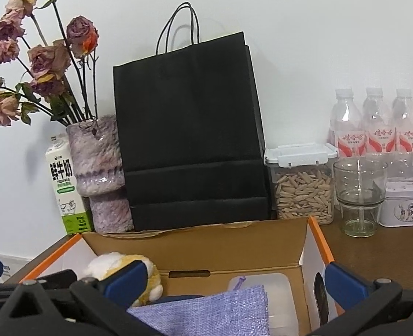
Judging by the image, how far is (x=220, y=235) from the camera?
330 millimetres

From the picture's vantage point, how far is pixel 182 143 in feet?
1.499

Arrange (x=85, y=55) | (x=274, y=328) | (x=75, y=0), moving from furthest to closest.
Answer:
(x=75, y=0), (x=85, y=55), (x=274, y=328)

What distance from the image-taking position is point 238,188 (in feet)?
1.446

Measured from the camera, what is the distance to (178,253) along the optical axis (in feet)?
1.144

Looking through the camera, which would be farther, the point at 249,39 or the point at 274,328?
the point at 249,39

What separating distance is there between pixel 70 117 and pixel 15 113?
0.424 ft

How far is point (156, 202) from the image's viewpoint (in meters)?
0.488

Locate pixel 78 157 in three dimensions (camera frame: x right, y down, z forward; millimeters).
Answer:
(-254, -25, 501)

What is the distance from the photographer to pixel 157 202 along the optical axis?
48.8 centimetres

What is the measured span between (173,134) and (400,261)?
1.305 feet

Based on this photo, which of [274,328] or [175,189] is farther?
[175,189]

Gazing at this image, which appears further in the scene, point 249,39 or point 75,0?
point 75,0

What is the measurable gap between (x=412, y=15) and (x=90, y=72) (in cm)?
70.7

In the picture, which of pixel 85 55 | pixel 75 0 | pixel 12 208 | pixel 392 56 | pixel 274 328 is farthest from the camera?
pixel 12 208

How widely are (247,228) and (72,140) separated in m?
0.388

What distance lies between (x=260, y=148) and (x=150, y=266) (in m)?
0.241

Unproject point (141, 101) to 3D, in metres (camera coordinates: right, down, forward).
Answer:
(-0.115, -0.118, 0.465)

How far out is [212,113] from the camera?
0.430 metres

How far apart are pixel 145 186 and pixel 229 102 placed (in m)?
0.210

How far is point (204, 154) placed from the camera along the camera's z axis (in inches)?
17.67

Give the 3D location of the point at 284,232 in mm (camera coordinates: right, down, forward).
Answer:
(94, 77, 312)

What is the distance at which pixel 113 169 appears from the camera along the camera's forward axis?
51.5cm
